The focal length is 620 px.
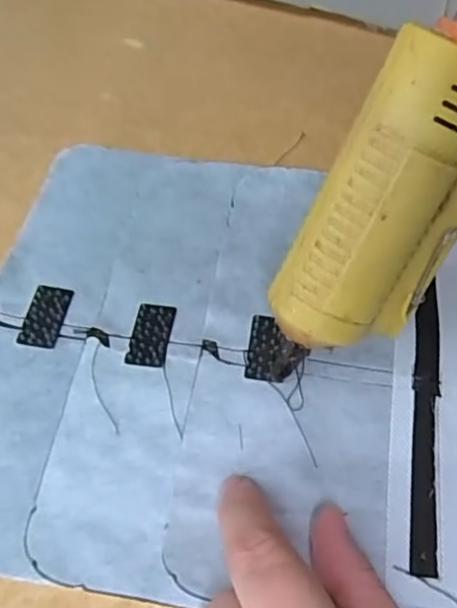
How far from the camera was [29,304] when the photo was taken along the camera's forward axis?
274 millimetres

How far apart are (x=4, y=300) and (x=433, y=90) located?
194 mm

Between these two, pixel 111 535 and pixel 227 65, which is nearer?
pixel 111 535

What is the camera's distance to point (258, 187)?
11.91 inches

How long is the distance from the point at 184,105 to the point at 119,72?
4.7cm

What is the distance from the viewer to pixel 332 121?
1.075ft

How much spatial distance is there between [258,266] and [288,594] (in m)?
0.143

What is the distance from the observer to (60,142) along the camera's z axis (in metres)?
0.324

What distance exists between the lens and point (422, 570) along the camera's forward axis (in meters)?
0.219

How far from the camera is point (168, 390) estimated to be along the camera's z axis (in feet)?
0.827

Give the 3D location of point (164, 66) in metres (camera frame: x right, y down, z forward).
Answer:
(-0.036, -0.137, 0.355)

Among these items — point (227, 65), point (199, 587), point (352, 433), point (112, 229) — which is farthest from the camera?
point (227, 65)

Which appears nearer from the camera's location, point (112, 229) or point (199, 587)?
point (199, 587)

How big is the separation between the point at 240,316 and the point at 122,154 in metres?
0.114

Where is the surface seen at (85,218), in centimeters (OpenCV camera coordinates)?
(-6.8, -4.2, 30.0)

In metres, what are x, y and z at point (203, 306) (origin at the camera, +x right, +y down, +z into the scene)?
(-0.010, 0.001, 0.269)

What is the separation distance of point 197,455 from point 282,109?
0.636ft

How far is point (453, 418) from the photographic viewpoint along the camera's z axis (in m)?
0.247

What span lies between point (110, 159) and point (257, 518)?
198 millimetres

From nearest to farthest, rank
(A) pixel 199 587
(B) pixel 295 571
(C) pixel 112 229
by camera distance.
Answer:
(B) pixel 295 571
(A) pixel 199 587
(C) pixel 112 229

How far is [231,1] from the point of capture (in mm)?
373

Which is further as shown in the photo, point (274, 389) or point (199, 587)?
point (274, 389)

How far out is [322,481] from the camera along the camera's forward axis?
0.234m
